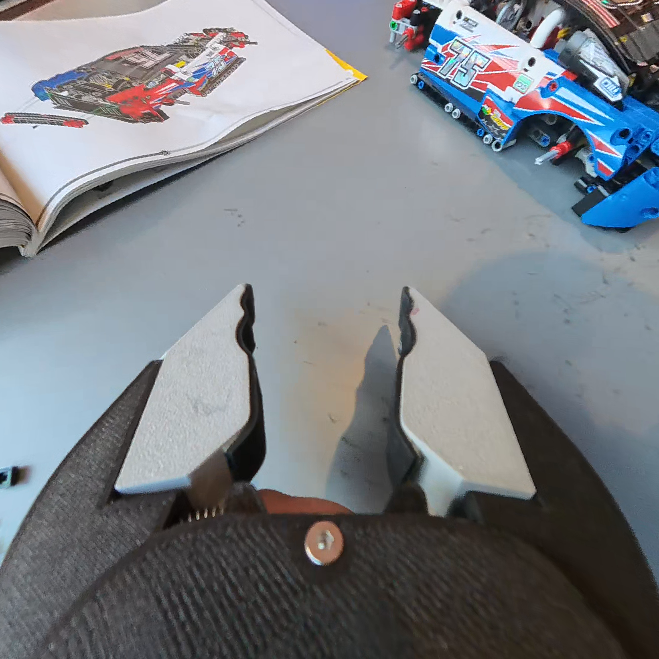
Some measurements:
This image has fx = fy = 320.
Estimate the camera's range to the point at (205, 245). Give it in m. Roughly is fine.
0.19
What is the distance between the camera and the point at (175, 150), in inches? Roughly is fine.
8
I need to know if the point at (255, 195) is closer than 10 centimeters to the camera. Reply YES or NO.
NO
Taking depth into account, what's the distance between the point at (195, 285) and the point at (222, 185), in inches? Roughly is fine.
3
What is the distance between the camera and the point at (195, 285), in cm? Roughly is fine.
18
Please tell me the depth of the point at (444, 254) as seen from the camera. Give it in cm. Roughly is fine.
20
